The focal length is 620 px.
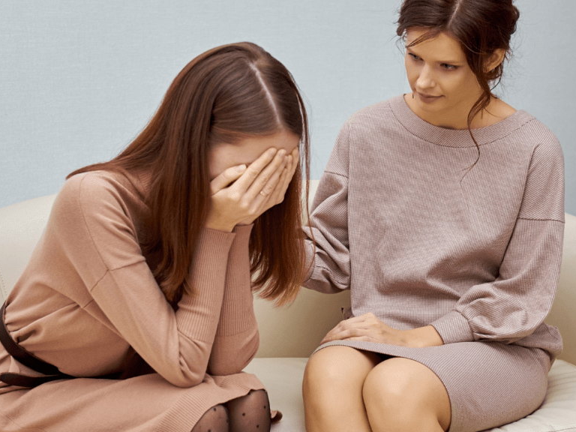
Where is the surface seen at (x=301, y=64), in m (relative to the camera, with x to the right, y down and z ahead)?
(0.04, -0.49, 2.00)

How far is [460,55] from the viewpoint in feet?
3.93

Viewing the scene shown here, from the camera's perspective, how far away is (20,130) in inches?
69.4

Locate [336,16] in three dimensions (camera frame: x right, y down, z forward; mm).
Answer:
(157, -645, 2012)

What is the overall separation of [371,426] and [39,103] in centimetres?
128

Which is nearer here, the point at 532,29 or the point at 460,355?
the point at 460,355

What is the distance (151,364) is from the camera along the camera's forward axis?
997 millimetres

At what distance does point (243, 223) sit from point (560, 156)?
2.37 ft

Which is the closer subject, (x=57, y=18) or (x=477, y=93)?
(x=477, y=93)

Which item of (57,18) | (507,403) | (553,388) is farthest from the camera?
(57,18)

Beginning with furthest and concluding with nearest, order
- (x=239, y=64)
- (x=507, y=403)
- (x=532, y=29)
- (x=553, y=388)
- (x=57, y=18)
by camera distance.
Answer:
(x=532, y=29) → (x=57, y=18) → (x=553, y=388) → (x=507, y=403) → (x=239, y=64)

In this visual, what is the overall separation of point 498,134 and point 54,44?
1.22 m

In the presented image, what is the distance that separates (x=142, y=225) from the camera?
1.04 m

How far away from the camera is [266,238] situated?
119cm

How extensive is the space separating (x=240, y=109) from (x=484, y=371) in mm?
685

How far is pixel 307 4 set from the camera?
1.97 metres

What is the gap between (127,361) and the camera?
1.14m

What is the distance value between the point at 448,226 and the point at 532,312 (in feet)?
0.82

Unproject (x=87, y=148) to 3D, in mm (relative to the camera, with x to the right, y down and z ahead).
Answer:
(-587, -199, 1841)

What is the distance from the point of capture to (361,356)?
1.22 metres

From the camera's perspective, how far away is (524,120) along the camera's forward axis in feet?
4.43

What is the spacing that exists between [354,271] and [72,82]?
38.6 inches

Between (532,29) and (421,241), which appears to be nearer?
(421,241)
